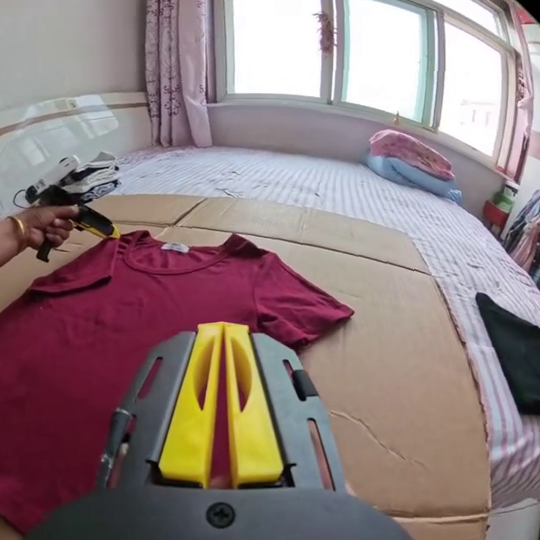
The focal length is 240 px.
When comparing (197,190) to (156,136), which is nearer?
(197,190)

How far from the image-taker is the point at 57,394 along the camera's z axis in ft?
0.935

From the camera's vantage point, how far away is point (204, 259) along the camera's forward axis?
0.668 meters

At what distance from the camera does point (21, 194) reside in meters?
1.177

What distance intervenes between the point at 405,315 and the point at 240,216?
683 mm

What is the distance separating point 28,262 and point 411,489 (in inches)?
51.43

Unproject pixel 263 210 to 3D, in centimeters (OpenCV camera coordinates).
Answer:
(-2.2, -25.3, 104.9)

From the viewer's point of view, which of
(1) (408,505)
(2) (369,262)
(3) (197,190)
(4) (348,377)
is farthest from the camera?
(3) (197,190)

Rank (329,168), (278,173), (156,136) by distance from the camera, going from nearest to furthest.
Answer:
(278,173) < (329,168) < (156,136)

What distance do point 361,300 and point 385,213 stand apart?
93.9cm

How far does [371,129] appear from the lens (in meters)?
2.662

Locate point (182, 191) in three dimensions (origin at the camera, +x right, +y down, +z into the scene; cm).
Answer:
(-49.6, -48.8, 138.9)

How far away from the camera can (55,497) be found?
0.153m

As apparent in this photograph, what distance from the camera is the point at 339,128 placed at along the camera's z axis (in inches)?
106.80

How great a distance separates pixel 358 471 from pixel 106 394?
43.8cm

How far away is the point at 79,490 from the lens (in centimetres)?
17.9

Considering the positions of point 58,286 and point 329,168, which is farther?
point 329,168

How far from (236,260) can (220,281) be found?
0.100 m

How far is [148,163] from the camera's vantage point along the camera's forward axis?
210.2 cm

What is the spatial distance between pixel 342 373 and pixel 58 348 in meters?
0.582

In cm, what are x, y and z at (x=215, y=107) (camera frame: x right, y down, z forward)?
(-56.4, -209.0, 276.1)

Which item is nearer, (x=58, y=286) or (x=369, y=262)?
(x=58, y=286)

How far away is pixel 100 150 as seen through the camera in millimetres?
2070
